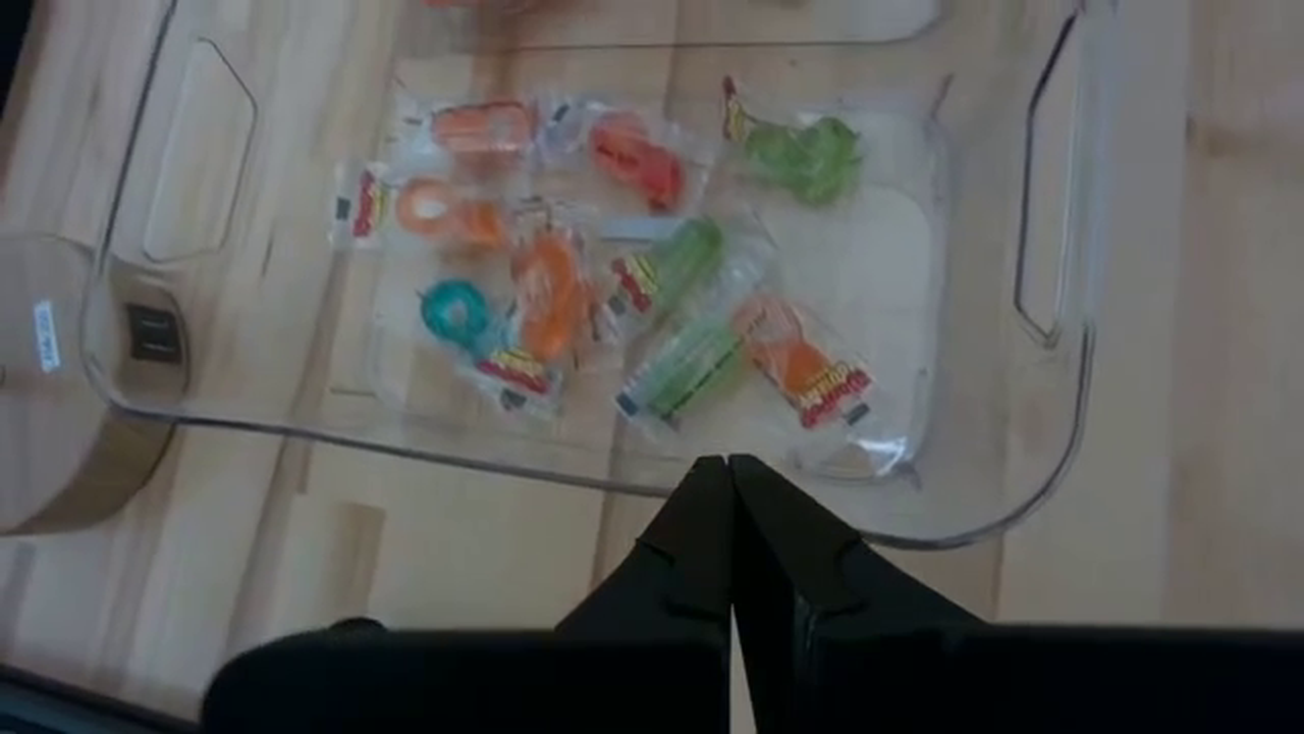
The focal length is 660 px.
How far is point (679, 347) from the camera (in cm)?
25.3
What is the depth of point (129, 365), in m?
0.282
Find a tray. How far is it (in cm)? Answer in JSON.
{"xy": [940, 266], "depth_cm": 23.5}
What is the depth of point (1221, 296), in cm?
21.3
